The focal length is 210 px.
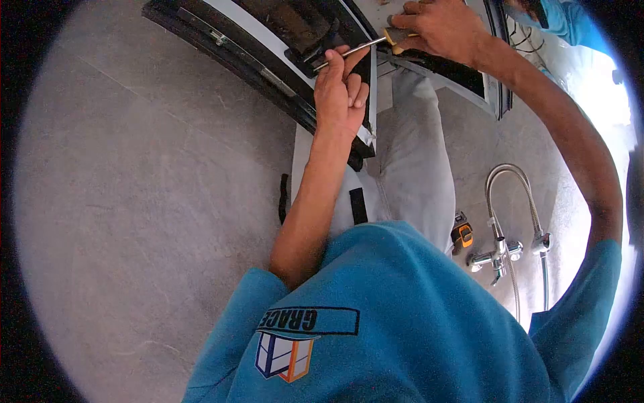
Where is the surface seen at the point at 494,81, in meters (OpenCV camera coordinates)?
(0.300, -0.211, 0.234)

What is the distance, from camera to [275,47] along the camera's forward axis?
0.215 metres

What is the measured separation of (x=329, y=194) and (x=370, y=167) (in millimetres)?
230

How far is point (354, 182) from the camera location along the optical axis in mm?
399

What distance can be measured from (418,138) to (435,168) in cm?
7.8

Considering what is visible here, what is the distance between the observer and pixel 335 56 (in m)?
0.223

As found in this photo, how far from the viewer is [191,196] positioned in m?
0.278

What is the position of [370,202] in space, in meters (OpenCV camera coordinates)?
(0.079, 0.008, 0.382)

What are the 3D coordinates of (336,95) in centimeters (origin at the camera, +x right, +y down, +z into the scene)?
(0.9, -12.8, 23.4)

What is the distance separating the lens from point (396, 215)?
1.201ft

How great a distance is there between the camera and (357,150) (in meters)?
0.397

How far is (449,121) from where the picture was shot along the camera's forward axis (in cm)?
69.2

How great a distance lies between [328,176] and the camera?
268 mm

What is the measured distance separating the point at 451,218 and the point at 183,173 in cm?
49.1

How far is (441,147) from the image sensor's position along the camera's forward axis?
39.8 centimetres
